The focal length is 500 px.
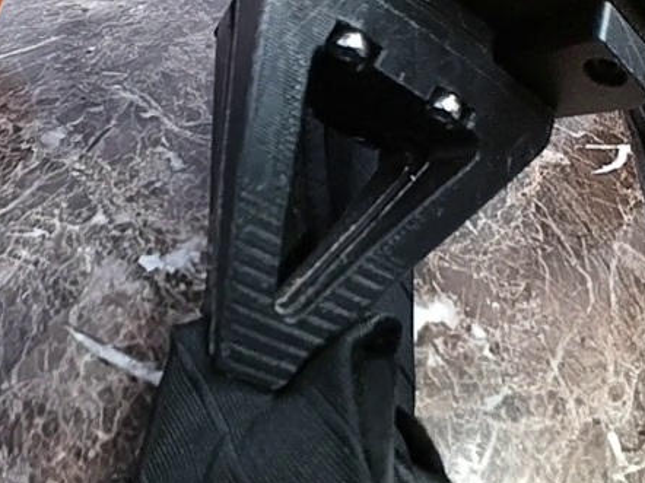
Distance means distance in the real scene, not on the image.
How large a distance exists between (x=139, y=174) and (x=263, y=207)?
97mm

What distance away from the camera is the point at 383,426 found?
7.9 cm

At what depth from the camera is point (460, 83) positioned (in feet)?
0.28

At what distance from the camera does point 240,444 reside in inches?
3.17

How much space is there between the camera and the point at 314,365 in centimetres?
9.0

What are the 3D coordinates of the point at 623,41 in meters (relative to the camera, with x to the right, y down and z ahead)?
(0.050, -0.032, 0.068)

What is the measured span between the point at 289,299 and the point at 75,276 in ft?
0.25

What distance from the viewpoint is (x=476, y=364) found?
0.446ft

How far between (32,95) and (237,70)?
159 mm

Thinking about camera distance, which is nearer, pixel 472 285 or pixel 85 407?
pixel 85 407

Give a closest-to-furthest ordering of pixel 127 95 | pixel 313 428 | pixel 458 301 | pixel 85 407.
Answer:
1. pixel 313 428
2. pixel 85 407
3. pixel 458 301
4. pixel 127 95

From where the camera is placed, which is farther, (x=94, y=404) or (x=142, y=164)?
(x=142, y=164)

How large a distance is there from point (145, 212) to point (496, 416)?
0.400 ft

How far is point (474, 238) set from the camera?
171mm

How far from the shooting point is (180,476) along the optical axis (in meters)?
0.08

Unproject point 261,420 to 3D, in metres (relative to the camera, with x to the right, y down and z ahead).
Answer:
(-0.010, 0.031, 0.084)

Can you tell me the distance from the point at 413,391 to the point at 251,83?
0.289 feet

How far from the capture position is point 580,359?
0.14 m

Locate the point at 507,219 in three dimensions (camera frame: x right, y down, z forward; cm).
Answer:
(7.0, -0.8, 18.2)

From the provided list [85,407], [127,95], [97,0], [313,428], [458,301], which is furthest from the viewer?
[97,0]

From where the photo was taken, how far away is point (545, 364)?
14.0cm

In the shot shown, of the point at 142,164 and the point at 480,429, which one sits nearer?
the point at 480,429

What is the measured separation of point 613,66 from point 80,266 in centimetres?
13.9
